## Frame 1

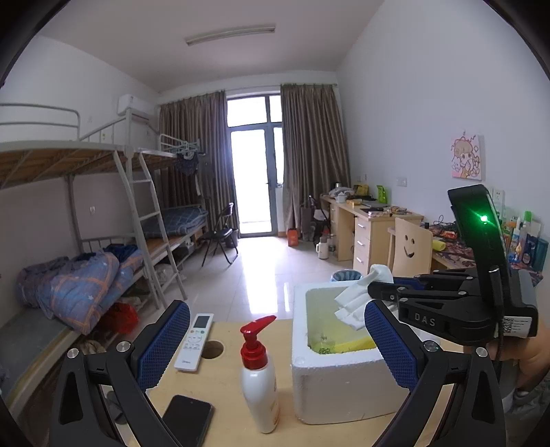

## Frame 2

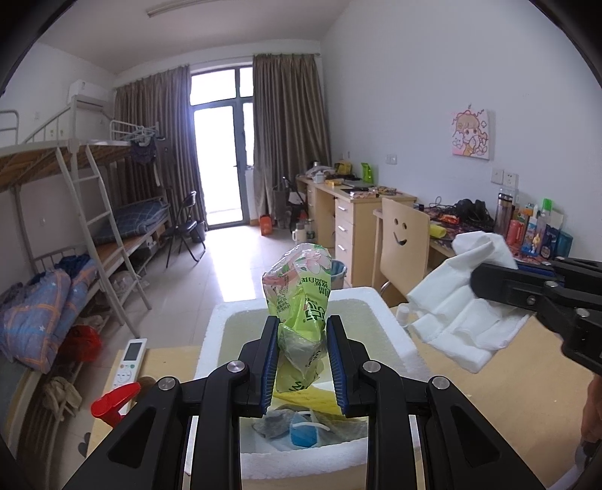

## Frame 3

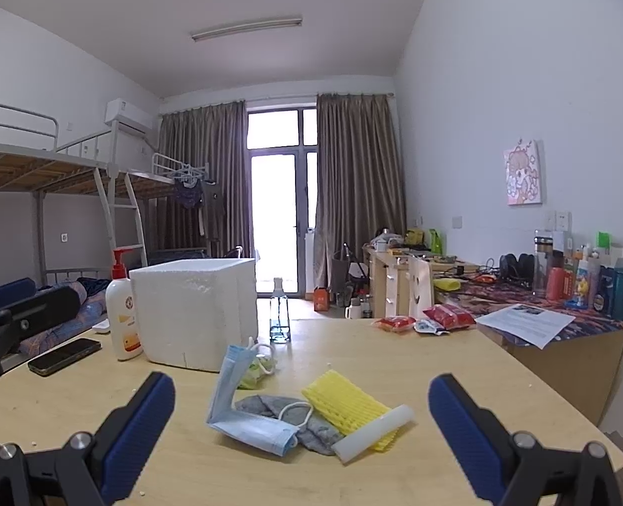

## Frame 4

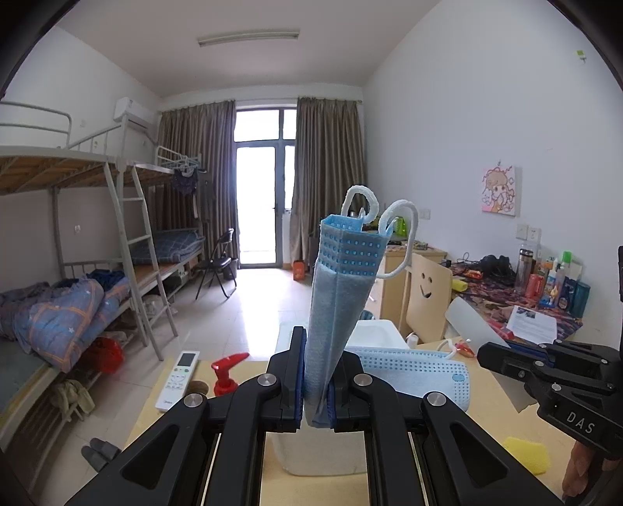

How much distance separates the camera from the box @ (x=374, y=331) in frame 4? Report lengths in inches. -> 13.6 inches
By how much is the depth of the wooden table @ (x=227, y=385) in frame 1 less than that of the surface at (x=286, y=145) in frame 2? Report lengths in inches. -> 108.7 inches
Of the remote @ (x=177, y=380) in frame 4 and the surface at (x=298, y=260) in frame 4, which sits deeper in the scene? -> The surface at (x=298, y=260) in frame 4
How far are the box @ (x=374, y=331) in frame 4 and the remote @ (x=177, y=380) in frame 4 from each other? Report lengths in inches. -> 15.0 inches
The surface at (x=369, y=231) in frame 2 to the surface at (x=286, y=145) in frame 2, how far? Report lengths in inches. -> 86.9 inches
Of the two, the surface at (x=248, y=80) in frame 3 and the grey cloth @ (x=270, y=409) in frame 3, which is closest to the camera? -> The grey cloth @ (x=270, y=409) in frame 3
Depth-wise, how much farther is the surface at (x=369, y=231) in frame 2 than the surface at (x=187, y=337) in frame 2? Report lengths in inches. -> 8.8 inches
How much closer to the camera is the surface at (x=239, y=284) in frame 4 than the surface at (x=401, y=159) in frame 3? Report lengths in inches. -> 26.3 inches
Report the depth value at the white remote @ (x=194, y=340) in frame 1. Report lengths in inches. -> 15.6 inches
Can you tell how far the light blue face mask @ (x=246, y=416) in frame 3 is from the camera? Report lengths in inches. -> 11.1 inches
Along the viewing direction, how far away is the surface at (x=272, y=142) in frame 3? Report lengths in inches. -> 157.7 inches
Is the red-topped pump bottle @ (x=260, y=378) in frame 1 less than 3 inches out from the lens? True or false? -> False
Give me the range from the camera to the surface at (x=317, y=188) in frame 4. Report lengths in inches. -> 133.9 inches
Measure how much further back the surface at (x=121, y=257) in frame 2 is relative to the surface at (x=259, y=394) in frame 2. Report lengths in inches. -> 55.3 inches
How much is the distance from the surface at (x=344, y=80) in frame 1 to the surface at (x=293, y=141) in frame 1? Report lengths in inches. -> 58.0 inches
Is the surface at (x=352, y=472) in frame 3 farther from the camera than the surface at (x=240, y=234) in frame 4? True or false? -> False
